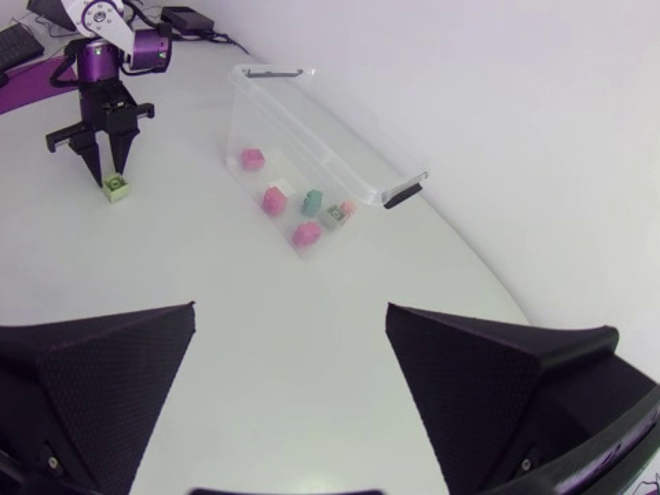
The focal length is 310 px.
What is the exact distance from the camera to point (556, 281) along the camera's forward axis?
581mm

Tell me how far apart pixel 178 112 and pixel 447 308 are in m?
0.636

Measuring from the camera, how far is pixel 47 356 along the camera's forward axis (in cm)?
3.7

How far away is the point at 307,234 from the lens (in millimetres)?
420

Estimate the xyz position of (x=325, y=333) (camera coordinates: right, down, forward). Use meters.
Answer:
(-0.005, 0.111, 0.395)

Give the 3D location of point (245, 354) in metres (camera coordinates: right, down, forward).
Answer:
(-0.094, 0.123, 0.333)

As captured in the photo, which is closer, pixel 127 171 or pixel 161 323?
pixel 161 323

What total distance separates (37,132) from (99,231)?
0.938 feet

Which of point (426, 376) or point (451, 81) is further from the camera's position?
point (451, 81)

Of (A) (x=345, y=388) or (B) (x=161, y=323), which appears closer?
(B) (x=161, y=323)

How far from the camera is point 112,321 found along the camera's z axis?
0.223ft

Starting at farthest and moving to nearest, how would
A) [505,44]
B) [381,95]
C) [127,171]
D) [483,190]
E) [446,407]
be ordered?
[381,95] → [483,190] → [505,44] → [127,171] → [446,407]

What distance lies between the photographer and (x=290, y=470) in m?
0.273

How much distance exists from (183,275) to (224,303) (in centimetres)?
6.2

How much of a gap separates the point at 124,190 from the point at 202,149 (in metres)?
0.175

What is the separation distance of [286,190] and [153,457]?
0.361m

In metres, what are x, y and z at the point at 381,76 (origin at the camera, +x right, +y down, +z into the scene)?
(0.132, -0.402, 0.658)

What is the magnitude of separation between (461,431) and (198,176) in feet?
1.590

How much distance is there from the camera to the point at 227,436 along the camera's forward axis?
0.881ft

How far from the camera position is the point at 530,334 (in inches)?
2.49

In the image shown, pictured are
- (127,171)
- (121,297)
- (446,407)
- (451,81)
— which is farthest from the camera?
(451,81)

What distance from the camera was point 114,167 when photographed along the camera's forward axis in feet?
1.174

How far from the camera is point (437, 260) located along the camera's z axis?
1.947 ft
